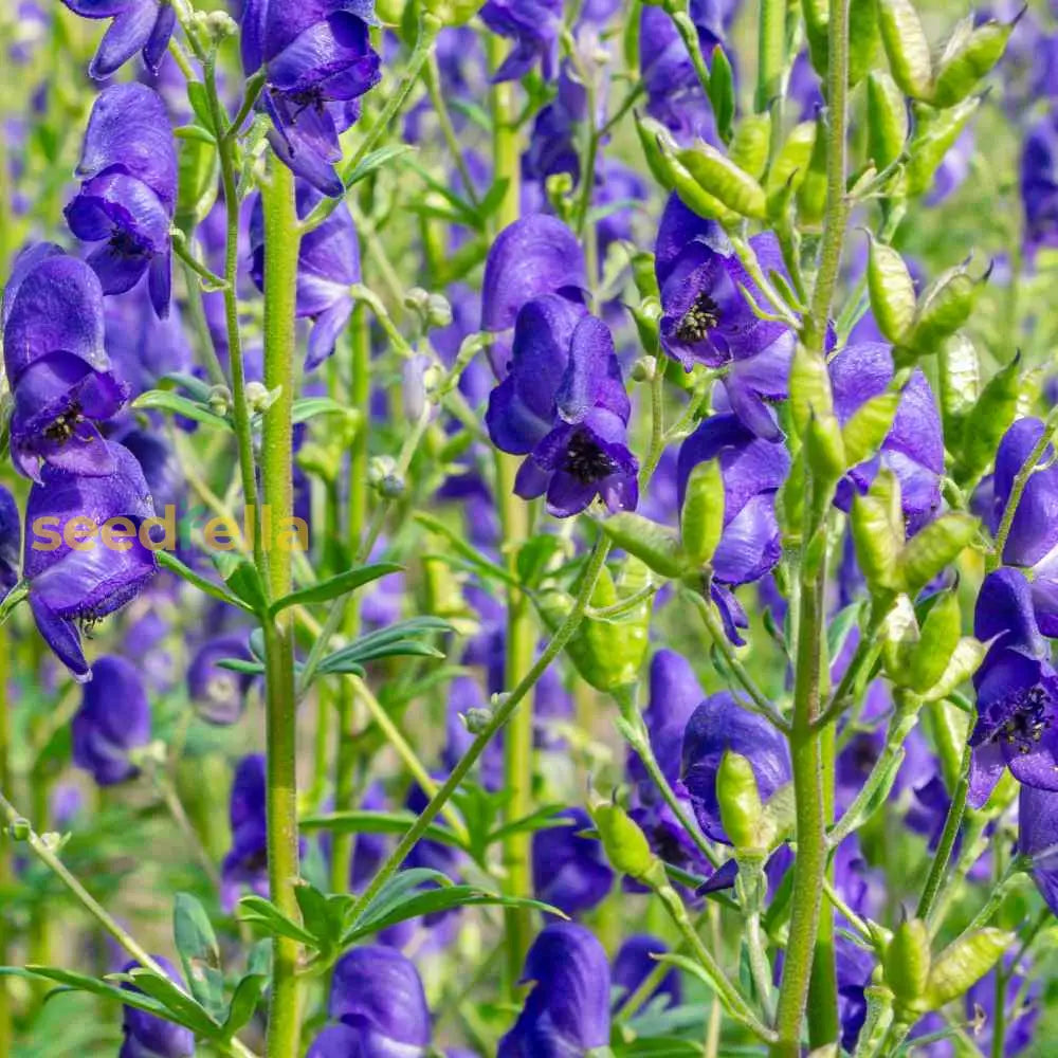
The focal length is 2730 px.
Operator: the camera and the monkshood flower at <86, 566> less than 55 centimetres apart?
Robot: Yes.
